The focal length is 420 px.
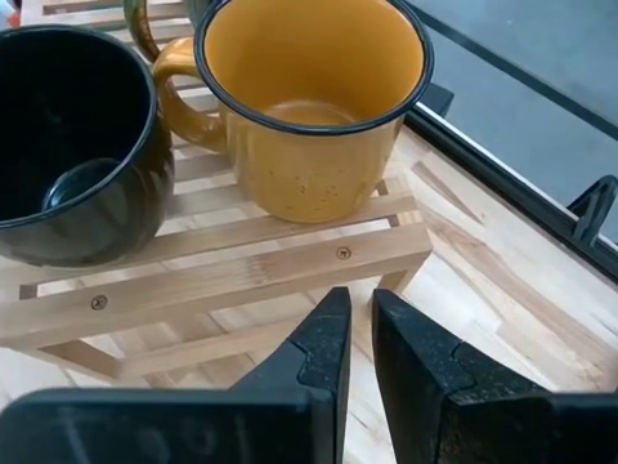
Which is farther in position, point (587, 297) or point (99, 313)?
point (587, 297)

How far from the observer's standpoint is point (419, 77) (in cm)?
19.7

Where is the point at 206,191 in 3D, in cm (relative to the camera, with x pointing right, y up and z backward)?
(-6.7, 2.6, -27.8)

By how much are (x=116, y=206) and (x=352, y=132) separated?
10.5 centimetres

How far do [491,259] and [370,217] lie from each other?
9.51 inches

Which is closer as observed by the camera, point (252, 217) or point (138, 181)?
point (138, 181)

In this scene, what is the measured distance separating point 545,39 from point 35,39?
2.153 m

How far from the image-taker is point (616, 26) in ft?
6.245

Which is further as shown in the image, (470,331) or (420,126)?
(420,126)

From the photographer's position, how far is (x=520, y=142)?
1.517 meters

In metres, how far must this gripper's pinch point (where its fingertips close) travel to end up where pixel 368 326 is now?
0.319

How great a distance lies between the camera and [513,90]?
1.652 meters

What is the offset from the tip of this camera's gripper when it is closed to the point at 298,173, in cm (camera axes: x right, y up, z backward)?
(-2.0, 4.9, -10.2)

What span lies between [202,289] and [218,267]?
1.6 cm

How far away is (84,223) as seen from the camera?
0.573 feet

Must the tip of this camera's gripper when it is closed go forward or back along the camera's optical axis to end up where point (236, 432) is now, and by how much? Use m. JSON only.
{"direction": "back", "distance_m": 0.073}

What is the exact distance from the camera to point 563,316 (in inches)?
16.64

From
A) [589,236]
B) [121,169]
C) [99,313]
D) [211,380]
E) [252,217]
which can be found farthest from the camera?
[589,236]

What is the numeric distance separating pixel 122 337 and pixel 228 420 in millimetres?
411

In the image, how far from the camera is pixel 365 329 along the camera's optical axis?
0.414m

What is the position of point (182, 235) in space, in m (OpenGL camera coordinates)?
(-0.078, -0.002, -0.263)

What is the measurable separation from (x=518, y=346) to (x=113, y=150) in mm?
396

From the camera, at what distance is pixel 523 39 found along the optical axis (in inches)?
71.78

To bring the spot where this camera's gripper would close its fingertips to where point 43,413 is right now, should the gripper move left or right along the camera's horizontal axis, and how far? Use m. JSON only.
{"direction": "left", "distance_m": 0.037}

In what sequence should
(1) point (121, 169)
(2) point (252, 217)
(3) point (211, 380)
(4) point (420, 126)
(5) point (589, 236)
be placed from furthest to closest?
(4) point (420, 126) > (5) point (589, 236) > (3) point (211, 380) > (2) point (252, 217) > (1) point (121, 169)

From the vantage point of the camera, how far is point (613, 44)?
1.844 m

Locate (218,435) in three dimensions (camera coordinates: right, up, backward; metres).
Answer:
(-0.008, -0.017, -0.036)
